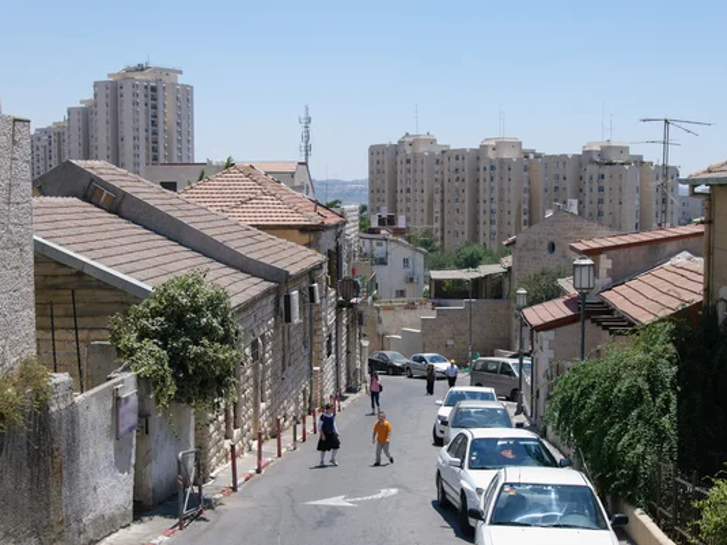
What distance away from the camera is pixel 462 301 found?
69.6m

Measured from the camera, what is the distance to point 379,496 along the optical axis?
1781 cm

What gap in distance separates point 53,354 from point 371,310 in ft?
156

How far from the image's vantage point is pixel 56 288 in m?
17.6

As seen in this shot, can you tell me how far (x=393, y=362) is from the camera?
55.1 metres

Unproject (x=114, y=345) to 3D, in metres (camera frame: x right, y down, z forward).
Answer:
(-3.74, 1.10, 15.55)

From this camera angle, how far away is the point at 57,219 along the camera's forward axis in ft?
63.8

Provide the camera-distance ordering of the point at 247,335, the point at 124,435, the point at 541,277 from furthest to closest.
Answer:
the point at 541,277
the point at 247,335
the point at 124,435

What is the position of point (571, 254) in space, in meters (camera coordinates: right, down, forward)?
(12.29, -1.04, 60.93)

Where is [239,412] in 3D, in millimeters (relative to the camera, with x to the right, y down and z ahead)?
(-2690, 3045, 22469)

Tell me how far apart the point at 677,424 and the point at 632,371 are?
1071 mm

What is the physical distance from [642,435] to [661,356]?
143 centimetres

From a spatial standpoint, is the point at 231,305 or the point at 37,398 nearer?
the point at 37,398

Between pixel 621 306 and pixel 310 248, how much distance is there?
53.0ft

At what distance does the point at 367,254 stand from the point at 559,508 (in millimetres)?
63604

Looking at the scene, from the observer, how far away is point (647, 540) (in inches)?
519

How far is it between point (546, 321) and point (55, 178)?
38.7ft

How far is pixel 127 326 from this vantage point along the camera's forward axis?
1601cm

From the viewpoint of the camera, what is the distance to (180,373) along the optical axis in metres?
16.3

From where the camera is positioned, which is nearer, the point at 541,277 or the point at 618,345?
the point at 618,345

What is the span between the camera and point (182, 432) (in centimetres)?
1738

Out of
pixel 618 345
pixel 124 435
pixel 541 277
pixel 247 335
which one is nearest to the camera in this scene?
pixel 124 435

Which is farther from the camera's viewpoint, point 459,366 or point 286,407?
point 459,366
